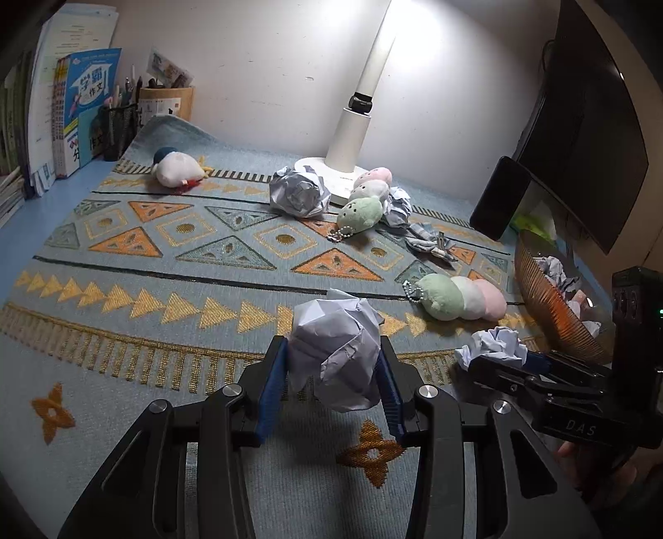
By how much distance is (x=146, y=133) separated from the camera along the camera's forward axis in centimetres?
24.8

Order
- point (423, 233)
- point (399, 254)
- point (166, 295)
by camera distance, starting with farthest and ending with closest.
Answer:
point (423, 233), point (399, 254), point (166, 295)

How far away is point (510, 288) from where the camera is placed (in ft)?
0.99

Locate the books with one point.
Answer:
(87, 108)

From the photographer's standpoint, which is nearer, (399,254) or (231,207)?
(231,207)

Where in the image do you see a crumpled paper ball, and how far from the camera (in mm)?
[336,353], 97 mm

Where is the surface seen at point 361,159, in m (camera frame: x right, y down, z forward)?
(0.059, -0.213, 0.426)

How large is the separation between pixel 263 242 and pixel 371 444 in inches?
7.09

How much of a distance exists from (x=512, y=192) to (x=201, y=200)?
496 millimetres

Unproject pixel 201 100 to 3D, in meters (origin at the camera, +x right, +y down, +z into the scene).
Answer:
(-0.209, -0.288, 0.304)

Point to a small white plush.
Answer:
(178,170)

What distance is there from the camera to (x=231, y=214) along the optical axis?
0.787 feet

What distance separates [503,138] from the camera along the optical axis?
40.5 centimetres

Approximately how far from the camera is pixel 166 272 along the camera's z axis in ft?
0.54

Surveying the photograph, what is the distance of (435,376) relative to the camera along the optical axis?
6.49 inches

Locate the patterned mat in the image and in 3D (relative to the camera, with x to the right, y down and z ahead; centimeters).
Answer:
(166,265), at (-12.6, -0.9, 17.0)

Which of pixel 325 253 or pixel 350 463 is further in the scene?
pixel 325 253

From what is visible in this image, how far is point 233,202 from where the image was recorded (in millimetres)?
257

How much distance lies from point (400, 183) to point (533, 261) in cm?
29.6

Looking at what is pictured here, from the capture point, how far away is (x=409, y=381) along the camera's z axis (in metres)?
0.09

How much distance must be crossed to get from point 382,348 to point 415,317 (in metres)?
0.11
